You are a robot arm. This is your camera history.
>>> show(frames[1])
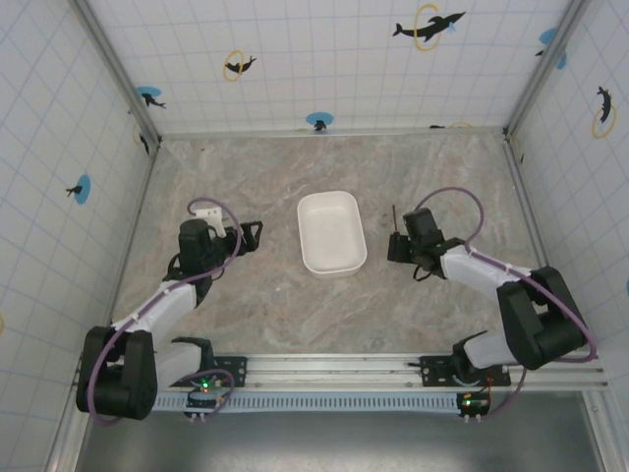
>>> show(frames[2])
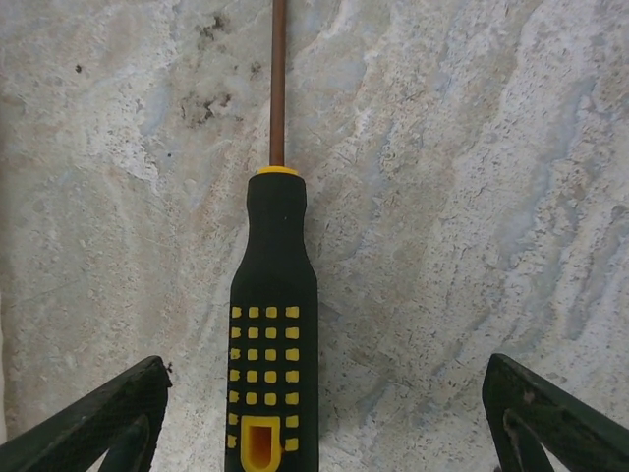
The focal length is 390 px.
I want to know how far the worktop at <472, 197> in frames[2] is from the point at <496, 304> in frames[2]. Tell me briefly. Somewhere around 34 millimetres.
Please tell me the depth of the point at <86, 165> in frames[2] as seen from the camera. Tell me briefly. Estimated at 146 millimetres.
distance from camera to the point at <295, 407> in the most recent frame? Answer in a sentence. The point at <295, 407> in the most recent frame sits about 98 millimetres away.
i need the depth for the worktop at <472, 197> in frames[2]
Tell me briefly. About 123 millimetres from the camera.
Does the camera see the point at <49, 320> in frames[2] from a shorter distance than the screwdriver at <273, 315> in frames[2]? no
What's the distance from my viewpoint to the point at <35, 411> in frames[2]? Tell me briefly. 137 millimetres.
